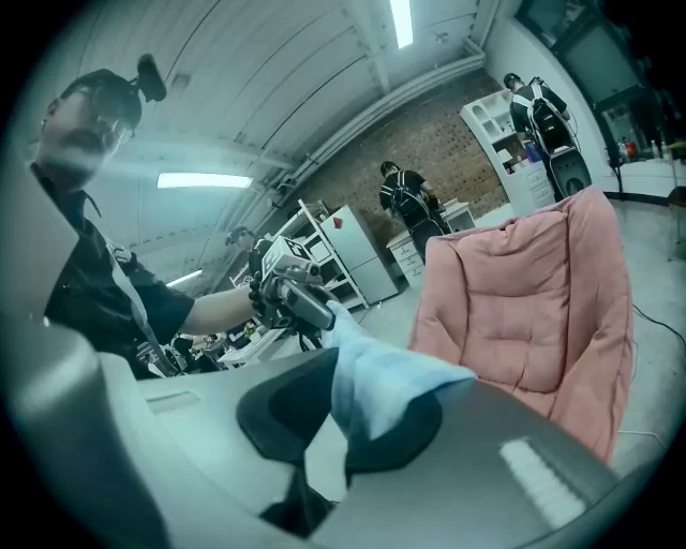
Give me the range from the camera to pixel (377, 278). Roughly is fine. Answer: 94 in
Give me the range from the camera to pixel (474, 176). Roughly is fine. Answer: 78 in
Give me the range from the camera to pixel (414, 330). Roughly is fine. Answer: 21 in
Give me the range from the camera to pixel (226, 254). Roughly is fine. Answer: 155 in
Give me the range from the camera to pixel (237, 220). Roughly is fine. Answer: 113 in
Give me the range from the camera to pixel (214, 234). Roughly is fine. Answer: 113 in
